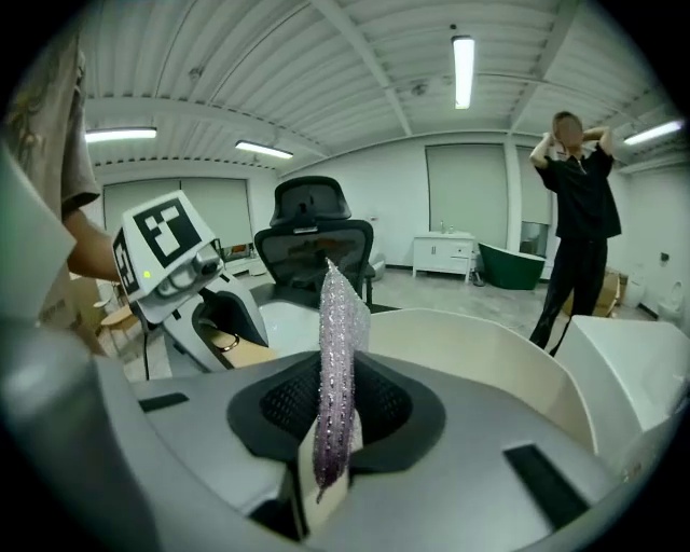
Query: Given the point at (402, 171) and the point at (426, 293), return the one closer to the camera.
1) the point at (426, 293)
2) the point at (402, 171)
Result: 1) the point at (426, 293)
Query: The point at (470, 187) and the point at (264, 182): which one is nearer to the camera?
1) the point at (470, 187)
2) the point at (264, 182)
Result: 1) the point at (470, 187)
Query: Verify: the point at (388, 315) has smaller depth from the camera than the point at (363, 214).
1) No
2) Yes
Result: 2) Yes
